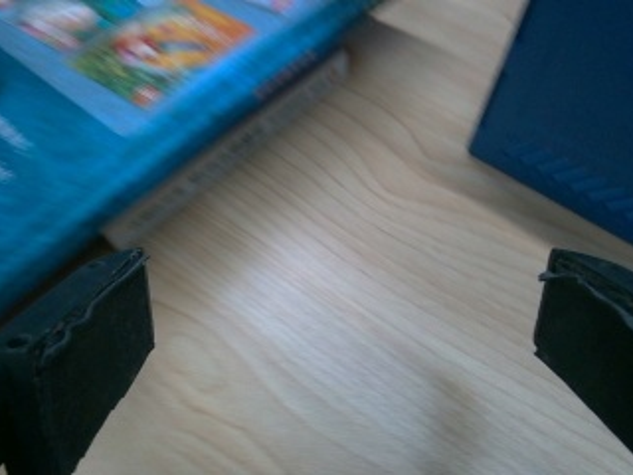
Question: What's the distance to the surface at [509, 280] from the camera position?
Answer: about 15.1 centimetres

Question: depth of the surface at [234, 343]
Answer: about 14.0 centimetres

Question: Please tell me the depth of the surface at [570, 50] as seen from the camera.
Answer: about 12.4 centimetres

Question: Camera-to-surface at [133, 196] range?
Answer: about 14.2 centimetres

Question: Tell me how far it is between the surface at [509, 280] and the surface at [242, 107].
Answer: about 11.3 centimetres

